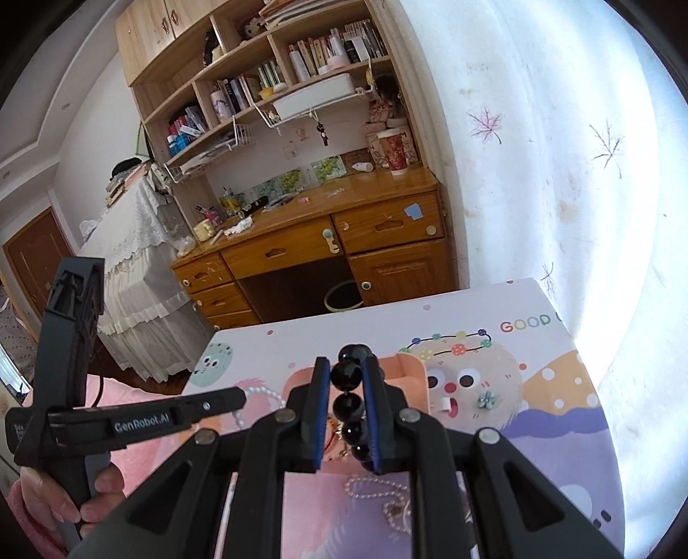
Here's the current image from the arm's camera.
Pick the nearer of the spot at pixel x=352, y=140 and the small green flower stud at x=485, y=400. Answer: small green flower stud at x=485, y=400
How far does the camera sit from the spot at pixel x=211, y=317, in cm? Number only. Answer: 121.4
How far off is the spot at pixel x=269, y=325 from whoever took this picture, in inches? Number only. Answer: 20.3
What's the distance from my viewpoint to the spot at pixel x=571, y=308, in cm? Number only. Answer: 25.0
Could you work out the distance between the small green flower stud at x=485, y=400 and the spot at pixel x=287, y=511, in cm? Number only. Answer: 25.5
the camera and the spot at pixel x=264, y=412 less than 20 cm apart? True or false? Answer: False.
